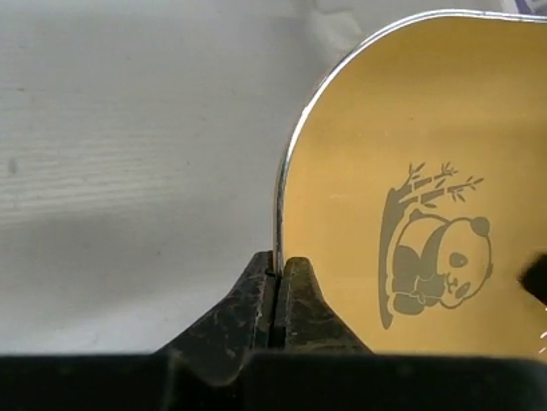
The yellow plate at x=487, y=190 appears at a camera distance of 18 centimeters.
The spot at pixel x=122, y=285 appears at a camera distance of 29 centimeters.
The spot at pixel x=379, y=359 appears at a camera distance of 3 centimeters.
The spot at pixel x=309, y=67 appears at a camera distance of 40 centimeters.
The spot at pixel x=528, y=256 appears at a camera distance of 19 centimeters.
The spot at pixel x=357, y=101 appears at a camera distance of 16 centimeters.
